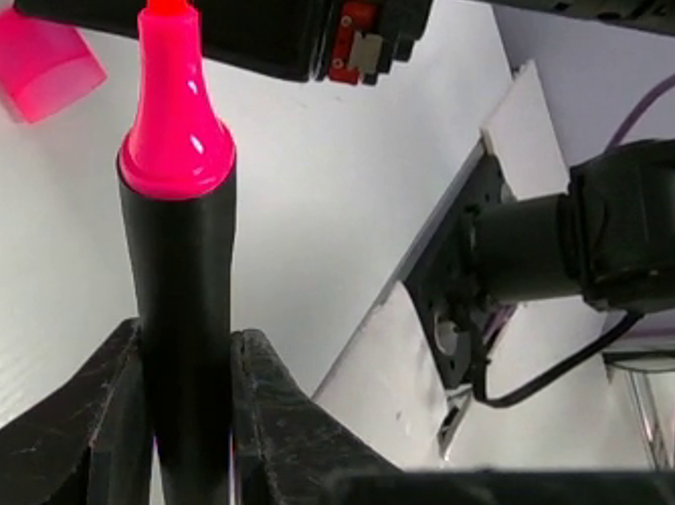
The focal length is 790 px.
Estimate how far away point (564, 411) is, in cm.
64.4
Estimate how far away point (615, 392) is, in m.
0.808
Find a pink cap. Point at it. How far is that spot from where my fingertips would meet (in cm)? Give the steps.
Where the fingertips would meet: at (192, 340), depth ≈ 14.9 cm
Pink cap: at (41, 65), depth ≈ 21.6 cm
Ahead = object depth - fingertip depth = 21.6 - 14.9 = 6.7 cm
Right of the fingertips ≈ -4.4 cm
Down from the fingertips ≈ -6.8 cm
Distance = sqrt(ahead^2 + right^2 + down^2) = sqrt(6.7^2 + (-4.4)^2 + (-6.8)^2) = 10.5 cm
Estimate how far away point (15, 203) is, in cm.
22.0
